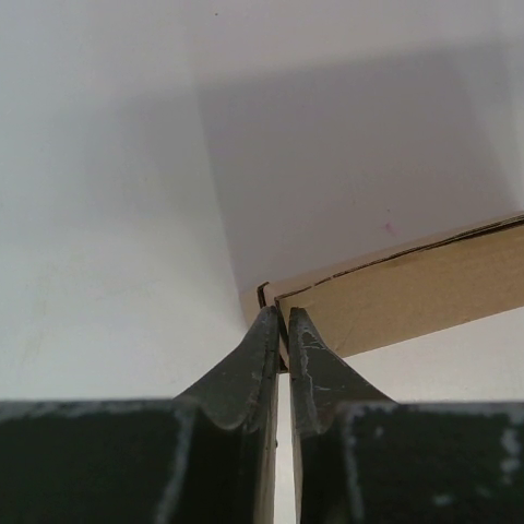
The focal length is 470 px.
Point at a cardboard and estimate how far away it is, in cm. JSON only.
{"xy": [417, 288], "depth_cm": 16.5}
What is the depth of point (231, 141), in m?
0.291
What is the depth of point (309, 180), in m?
0.299
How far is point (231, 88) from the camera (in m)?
0.291
